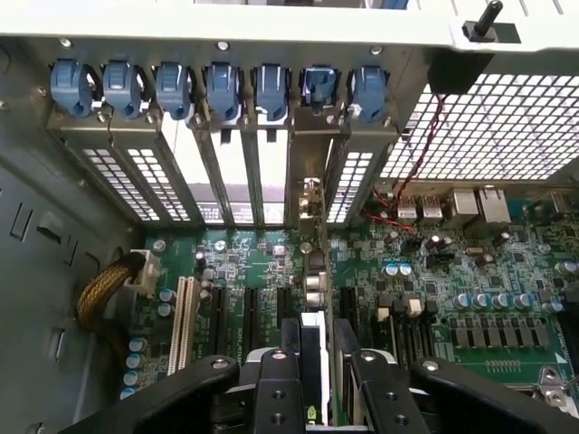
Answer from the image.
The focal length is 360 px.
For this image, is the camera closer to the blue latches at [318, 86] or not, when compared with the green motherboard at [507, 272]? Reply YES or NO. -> YES
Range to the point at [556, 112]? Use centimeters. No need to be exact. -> 17 cm or so.
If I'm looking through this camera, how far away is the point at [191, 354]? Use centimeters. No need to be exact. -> Approximately 21 cm.
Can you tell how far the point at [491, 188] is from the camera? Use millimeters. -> Its depth is about 234 mm.
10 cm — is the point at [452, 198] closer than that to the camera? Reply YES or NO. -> NO
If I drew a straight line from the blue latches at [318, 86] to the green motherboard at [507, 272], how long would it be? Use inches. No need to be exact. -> It comes to 8 in.
